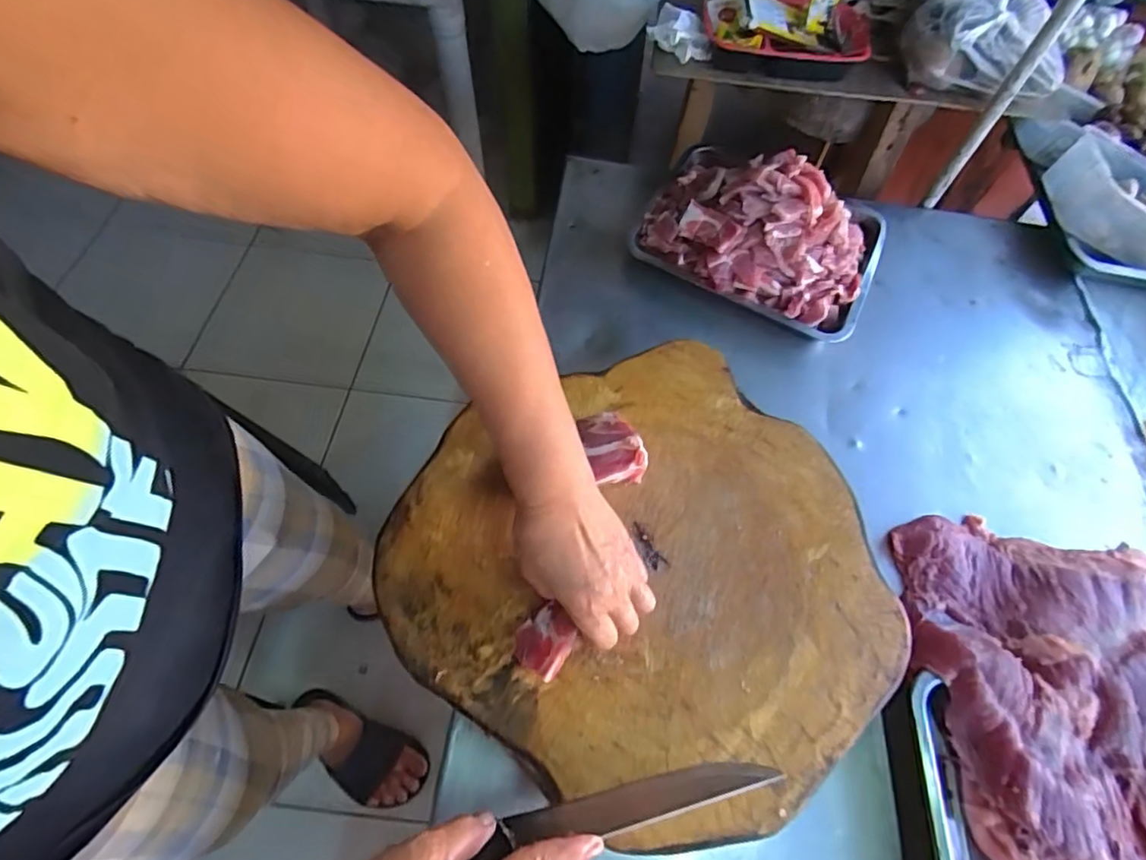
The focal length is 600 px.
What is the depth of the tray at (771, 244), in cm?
77.9
